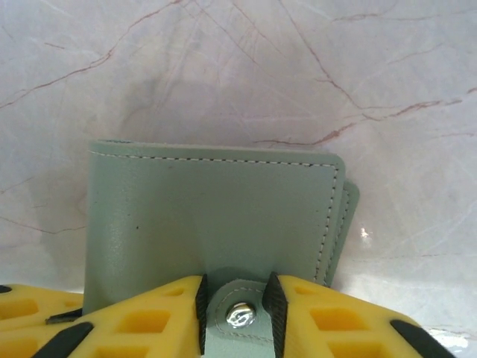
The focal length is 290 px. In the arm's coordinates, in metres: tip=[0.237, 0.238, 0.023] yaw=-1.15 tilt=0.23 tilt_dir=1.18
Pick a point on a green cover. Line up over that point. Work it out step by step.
Green cover: at (217, 216)
Where the gripper would land: (240, 288)
Gap right in the image ≈ -0.006 m
Gap up in the image ≈ 0.025 m
Image right, in the arm's axes = (cos(yaw), sin(yaw)) = (cos(-1.15), sin(-1.15)) = (0.408, -0.913)
Image up, in the arm's axes = (-sin(yaw), cos(yaw)) = (0.913, 0.408)
Move = gap right * image right + gap up * image up = -0.006 * (0.408, -0.913) + 0.025 * (0.913, 0.408) = (0.020, 0.016) m
Goal = tip + move = (0.237, 0.238) + (0.020, 0.016) = (0.257, 0.254) m
Distance to move = sqrt(0.020^2 + 0.016^2) = 0.026 m
Lined up to begin with (within 0.02 m)? 0.026 >= 0.02, so no
